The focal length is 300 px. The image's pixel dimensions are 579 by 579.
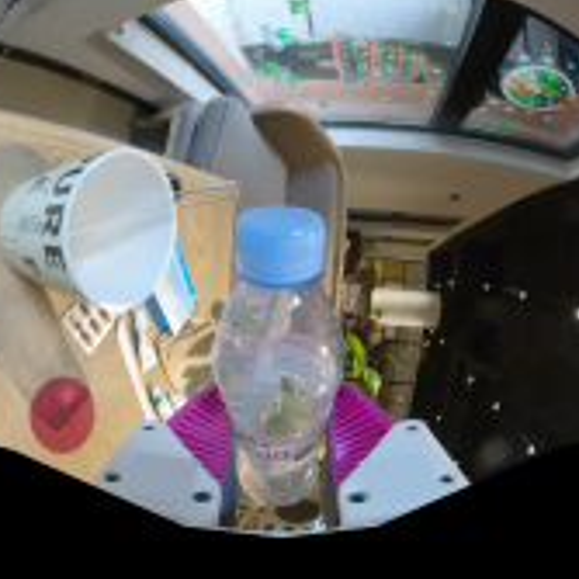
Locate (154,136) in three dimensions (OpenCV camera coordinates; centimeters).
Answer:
(-54.4, -60.1, 101.4)

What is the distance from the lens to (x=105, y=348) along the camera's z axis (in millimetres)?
283

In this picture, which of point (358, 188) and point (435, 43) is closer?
point (435, 43)

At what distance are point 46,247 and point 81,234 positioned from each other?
0.046 m

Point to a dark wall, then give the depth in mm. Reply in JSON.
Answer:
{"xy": [535, 310], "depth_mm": 2089}

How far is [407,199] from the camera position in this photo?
2711 millimetres

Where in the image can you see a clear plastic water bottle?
(282, 379)

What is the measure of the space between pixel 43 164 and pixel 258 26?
2.997ft

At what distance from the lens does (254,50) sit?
846 millimetres

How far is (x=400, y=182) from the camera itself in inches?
84.89

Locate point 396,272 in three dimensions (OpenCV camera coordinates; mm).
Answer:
(2326, -344, 6273)

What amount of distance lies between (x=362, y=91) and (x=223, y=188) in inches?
40.90

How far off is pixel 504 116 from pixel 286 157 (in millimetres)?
1137

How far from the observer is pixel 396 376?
598.5cm

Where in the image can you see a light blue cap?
(289, 237)

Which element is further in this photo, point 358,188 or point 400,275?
point 400,275

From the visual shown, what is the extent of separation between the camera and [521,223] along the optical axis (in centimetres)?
235.6

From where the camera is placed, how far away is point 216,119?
0.822 m

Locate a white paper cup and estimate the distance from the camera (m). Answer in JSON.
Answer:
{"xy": [91, 223], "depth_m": 0.160}

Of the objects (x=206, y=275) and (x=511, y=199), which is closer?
(x=206, y=275)

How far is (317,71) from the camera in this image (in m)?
0.984
